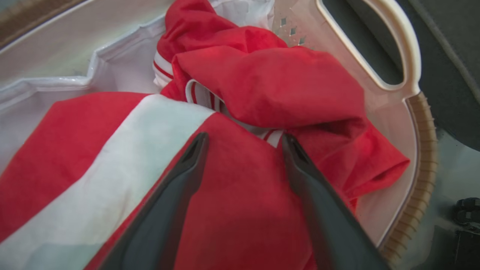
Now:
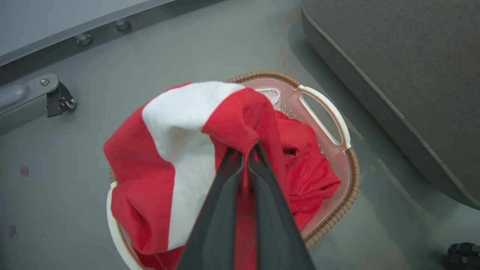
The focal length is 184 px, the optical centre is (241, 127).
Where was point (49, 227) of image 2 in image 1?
out of view
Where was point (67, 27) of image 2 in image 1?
out of view
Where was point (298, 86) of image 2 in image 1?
out of view
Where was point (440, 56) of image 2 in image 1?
out of view
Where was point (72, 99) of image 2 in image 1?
out of view
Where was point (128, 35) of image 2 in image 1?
out of view
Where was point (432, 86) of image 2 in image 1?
out of view
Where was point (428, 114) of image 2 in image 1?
out of view
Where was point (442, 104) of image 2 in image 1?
out of view
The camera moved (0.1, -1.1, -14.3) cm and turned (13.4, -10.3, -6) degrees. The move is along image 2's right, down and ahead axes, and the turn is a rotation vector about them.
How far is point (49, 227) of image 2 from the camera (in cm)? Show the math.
Match in image 1: out of view, so can't triangulate
Estimated depth ≈ 31.5 cm
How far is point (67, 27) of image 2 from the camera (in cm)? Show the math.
Match in image 1: out of view, so can't triangulate
Estimated depth ≈ 38.7 cm
